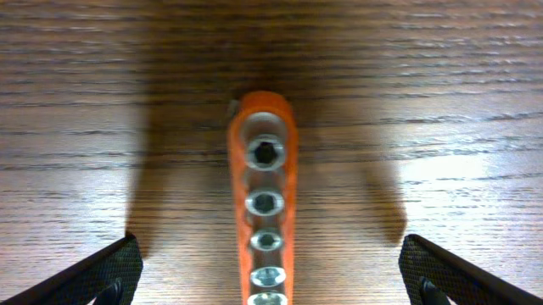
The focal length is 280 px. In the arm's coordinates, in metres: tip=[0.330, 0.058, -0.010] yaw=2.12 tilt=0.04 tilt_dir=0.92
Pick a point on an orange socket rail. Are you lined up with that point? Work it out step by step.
Orange socket rail: at (260, 101)
Spot straight below the gripper: (270, 250)
Gap right in the picture ≈ -0.002 m
Gap up in the picture ≈ 0.055 m
Picture right, in the arm's axes = (cos(yaw), sin(yaw)) = (cos(2.12), sin(2.12)) = (-0.522, 0.853)
Picture up, in the arm's axes = (-sin(yaw), cos(yaw)) = (-0.853, -0.522)
Move = gap right * picture right + gap up * picture up = -0.002 * (-0.522, 0.853) + 0.055 * (-0.853, -0.522) = (-0.046, -0.030) m
Goal = tip + move = (0.330, 0.058) + (-0.046, -0.030) = (0.284, 0.028) m
Length of the move = sqrt((-0.046)^2 + (-0.030)^2) = 0.055 m
Lined up (within 0.02 m)? 0.055 >= 0.02, so no
